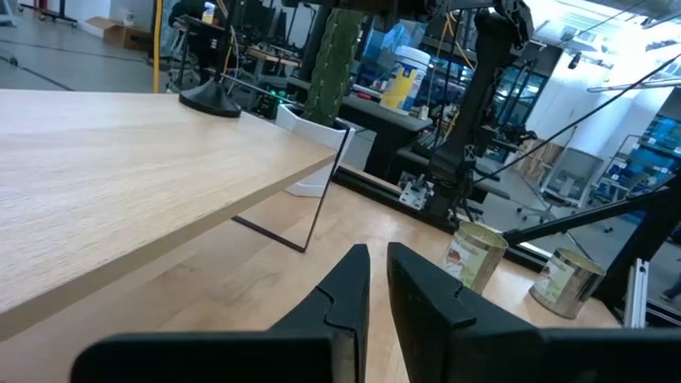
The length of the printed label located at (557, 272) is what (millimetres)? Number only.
63
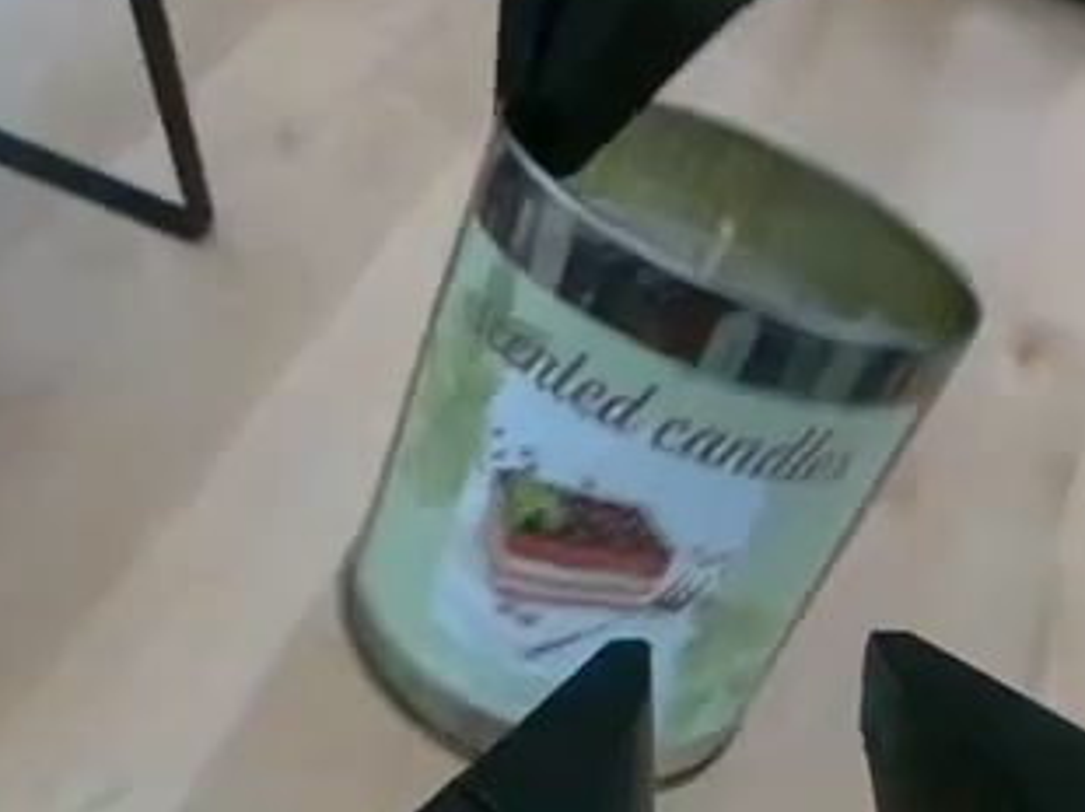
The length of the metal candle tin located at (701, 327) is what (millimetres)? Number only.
111
